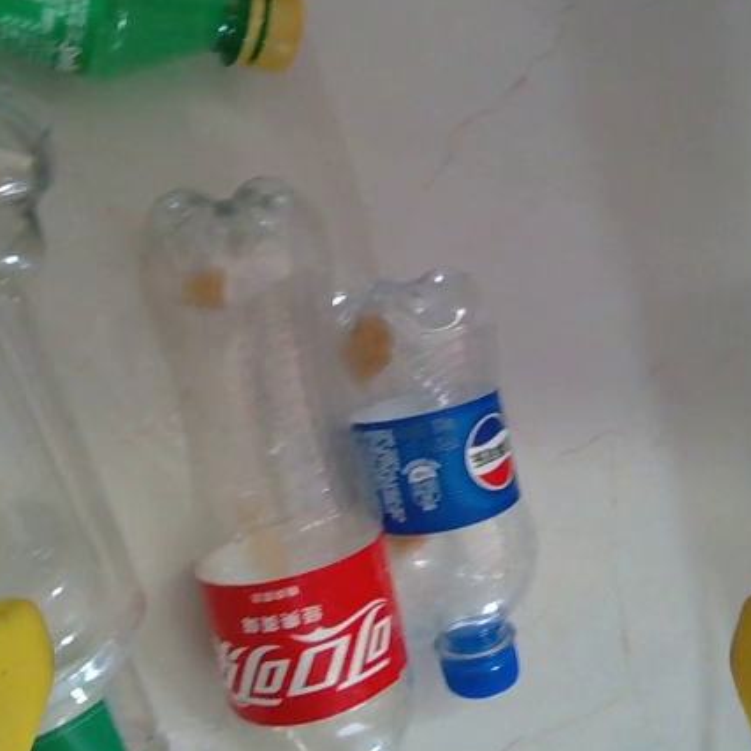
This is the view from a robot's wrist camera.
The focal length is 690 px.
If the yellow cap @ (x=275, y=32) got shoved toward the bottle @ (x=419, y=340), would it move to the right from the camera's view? Yes.
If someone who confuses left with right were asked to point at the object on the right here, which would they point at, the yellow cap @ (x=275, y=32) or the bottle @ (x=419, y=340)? The yellow cap.
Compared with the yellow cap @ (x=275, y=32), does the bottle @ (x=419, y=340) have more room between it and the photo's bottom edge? No.
